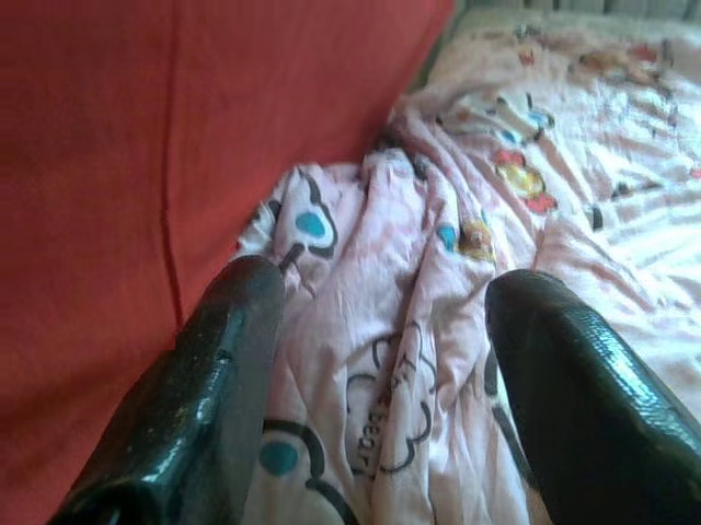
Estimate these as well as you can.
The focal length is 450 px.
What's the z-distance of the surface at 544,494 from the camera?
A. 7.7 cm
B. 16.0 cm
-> A. 7.7 cm
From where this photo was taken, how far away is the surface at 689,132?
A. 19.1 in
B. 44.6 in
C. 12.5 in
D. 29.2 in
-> D. 29.2 in
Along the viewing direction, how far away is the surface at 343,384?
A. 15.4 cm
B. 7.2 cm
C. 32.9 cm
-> C. 32.9 cm
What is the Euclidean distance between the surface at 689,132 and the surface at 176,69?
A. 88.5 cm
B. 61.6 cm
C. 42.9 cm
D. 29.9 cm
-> A. 88.5 cm
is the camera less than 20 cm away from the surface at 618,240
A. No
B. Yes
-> A. No
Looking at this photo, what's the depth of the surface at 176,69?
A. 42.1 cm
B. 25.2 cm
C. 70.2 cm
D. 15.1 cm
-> D. 15.1 cm
